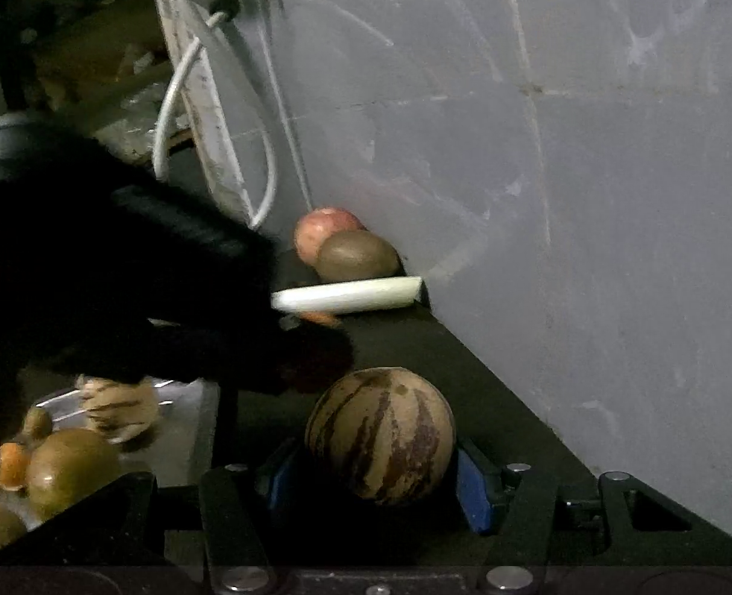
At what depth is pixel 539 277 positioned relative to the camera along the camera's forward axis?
16.0 cm

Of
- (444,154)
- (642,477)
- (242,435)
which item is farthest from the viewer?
(242,435)

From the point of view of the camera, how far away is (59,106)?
1.47 meters

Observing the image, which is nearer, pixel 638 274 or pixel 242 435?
pixel 638 274

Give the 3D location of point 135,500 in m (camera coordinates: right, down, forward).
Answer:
(-0.047, 0.040, 0.076)

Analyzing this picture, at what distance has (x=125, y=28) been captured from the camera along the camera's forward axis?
1.44 metres

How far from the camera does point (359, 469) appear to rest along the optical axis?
0.404 feet

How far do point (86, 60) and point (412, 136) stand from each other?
193.6 centimetres

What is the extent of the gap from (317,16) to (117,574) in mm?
364

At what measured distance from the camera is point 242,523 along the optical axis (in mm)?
71

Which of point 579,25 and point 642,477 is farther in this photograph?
point 642,477

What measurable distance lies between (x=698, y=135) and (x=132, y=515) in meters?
0.14

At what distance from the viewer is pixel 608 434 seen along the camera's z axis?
0.460 ft

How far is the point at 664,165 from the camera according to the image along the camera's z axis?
0.289 ft

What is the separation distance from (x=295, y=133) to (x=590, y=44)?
527 mm

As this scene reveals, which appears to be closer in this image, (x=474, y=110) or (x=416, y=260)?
(x=474, y=110)

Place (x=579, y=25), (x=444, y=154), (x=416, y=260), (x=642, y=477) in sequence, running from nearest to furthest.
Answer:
(x=579, y=25) < (x=642, y=477) < (x=444, y=154) < (x=416, y=260)

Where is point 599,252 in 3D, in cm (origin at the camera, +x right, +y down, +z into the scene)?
(6.9, -1.5, 12.3)

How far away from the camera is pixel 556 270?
0.486ft

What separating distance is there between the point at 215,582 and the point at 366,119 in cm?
28.7

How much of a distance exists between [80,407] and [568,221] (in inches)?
13.48

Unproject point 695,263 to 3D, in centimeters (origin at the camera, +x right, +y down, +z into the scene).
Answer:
(7.8, -1.0, 8.7)

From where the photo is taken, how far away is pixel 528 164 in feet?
0.47
